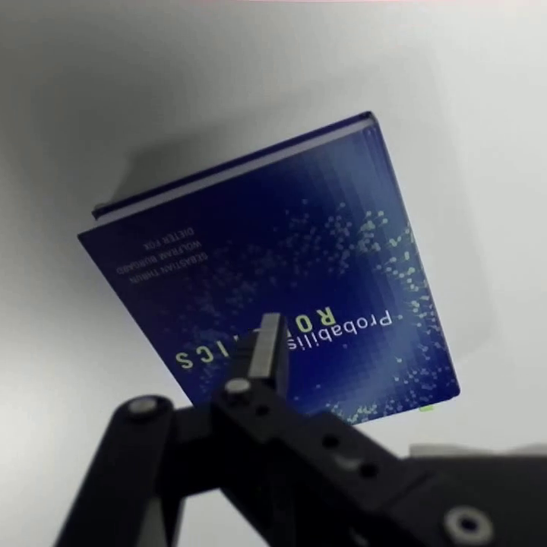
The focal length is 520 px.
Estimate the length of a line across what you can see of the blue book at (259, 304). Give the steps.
True size ≈ 20.6 cm
Endpoints: (149, 341), (417, 252)
Size in pixels = sqrt((417 - 149)^2 + (341 - 252)^2) = 282 px
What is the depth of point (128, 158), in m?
0.352
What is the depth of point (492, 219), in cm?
37.7
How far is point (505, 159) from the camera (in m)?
0.355
